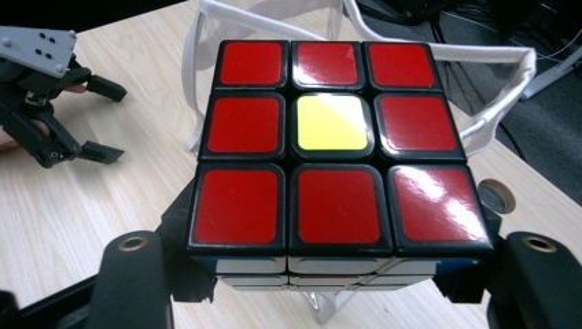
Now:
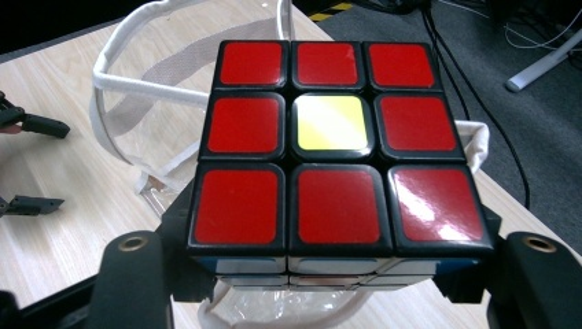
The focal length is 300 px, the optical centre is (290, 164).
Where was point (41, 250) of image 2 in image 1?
[103, 195]
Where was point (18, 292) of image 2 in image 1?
[85, 229]
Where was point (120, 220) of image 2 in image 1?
[172, 173]
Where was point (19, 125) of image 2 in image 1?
[84, 85]
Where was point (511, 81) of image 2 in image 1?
hidden
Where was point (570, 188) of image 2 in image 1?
[580, 193]
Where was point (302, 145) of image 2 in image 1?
moved
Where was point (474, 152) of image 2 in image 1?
[522, 72]
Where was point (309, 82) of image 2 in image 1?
moved
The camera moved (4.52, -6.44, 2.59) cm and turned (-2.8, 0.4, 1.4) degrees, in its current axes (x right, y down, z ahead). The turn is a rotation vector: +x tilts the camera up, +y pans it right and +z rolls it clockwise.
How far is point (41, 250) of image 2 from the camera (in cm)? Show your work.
Same point in image 1: (103, 195)
Lens distortion: small
Without the rotation = (103, 195) rotated by (2.8, -0.4, -1.4) degrees = (102, 185)
Disparity in y = 185 - 250 = -65 px
Pixels from centre = 185 - 164 = 21 px
Depth = (focal length * move down - pixels from centre * move ahead) / disparity = (300 * (-6.44) - 21 * 2.59) / (-65) = (-1932 - 54.39) / (-65) = -1986.39 / (-65) = 30.6 cm
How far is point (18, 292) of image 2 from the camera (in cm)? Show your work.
Same point in image 1: (85, 229)
Lens distortion: small
Without the rotation = (85, 229) rotated by (2.8, -0.4, -1.4) degrees = (85, 219)
Disparity in y = 219 - 292 = -73 px
Pixels from centre = 219 - 164 = 55 px
Depth = (focal length * move down - pixels from centre * move ahead) / disparity = (300 * (-6.44) - 55 * 2.59) / (-73) = (-1932 - 142.45) / (-73) = -2074.45 / (-73) = 28.4 cm
